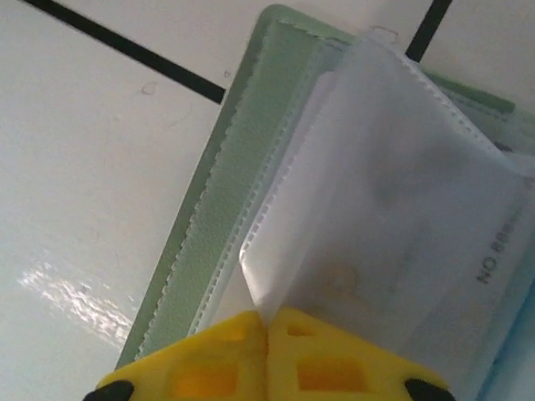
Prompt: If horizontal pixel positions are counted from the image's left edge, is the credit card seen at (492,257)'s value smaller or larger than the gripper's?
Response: larger

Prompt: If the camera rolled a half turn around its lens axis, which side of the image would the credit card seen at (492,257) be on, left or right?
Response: left

